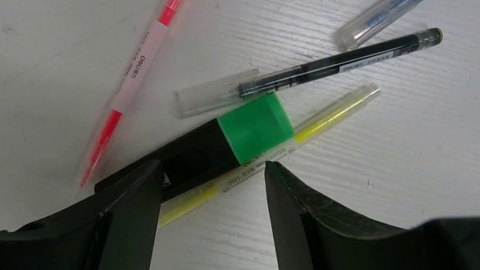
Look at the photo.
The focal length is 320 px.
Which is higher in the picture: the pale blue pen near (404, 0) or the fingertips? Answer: The pale blue pen near (404, 0).
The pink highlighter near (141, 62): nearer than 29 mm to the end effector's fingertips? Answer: No.
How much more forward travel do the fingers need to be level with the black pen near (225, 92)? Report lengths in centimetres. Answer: 3.9
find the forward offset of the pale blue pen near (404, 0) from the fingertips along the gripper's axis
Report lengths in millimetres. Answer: 73
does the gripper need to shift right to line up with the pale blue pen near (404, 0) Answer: Yes.
